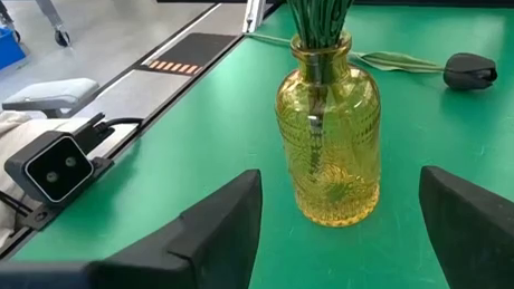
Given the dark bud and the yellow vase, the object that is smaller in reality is the dark bud.
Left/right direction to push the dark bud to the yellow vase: left.
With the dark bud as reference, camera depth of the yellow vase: closer.
